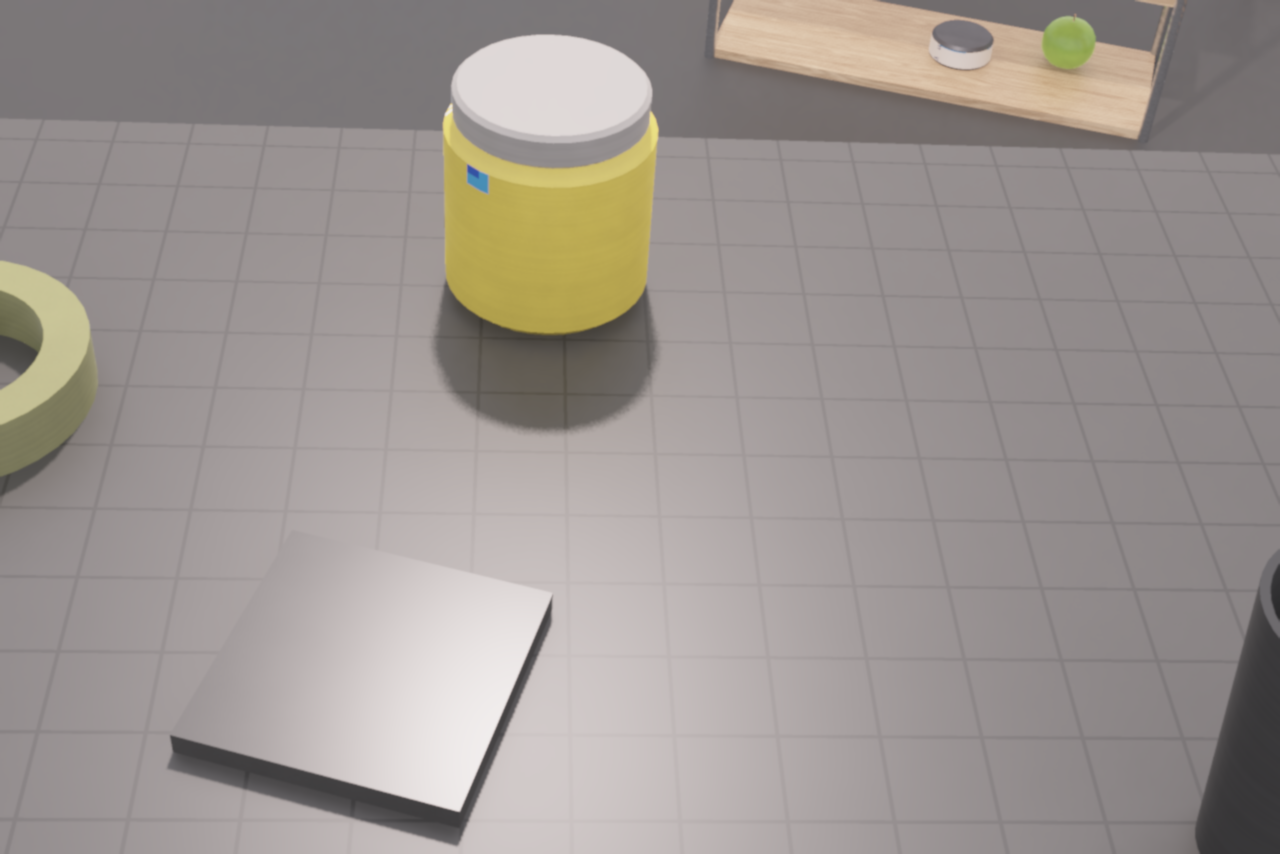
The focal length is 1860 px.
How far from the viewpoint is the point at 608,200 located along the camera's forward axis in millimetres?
728

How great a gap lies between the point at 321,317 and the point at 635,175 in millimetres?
147

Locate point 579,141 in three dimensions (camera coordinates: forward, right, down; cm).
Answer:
(70.8, -2.3, -10.9)

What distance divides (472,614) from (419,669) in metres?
0.03

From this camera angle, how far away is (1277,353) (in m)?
0.79

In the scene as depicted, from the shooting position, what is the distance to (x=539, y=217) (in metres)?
0.72

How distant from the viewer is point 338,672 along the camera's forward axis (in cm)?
61.8

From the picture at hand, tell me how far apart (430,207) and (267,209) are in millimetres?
72

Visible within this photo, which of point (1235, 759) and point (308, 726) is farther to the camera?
point (308, 726)

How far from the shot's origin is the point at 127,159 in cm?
84.9

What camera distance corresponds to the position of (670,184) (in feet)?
2.82

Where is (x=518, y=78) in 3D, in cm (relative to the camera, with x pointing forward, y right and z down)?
(73.6, -4.8, -13.8)

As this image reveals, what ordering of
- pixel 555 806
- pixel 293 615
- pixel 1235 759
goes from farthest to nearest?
pixel 293 615, pixel 555 806, pixel 1235 759

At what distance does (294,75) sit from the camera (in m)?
2.46

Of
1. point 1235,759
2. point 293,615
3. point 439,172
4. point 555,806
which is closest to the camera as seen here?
point 1235,759

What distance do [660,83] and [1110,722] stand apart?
1.95 metres

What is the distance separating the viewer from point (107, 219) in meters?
0.81

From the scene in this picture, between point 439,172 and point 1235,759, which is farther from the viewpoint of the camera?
point 439,172

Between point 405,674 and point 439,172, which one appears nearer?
point 405,674

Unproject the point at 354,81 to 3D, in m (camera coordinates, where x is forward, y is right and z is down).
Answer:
(2.456, -0.378, -0.457)

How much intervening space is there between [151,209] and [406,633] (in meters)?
0.29

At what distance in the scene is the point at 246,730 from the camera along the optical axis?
0.60 meters
